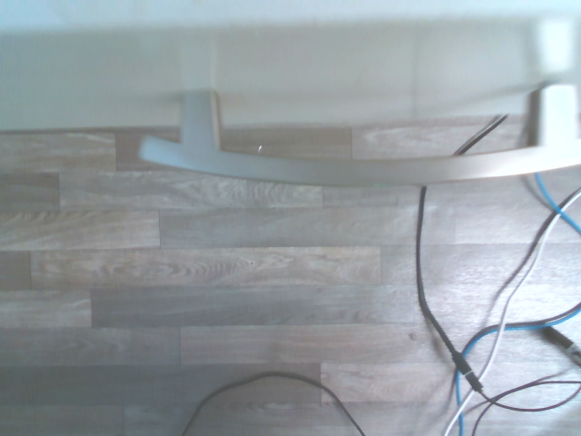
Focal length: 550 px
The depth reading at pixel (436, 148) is 0.907m.
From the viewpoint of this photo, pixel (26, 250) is 0.932m away.
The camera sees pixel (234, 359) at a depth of 0.928m.
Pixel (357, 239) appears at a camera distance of 0.914m.
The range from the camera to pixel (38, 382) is 0.941m.
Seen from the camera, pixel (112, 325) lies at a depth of 0.933m.
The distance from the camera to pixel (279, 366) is 0.926m.
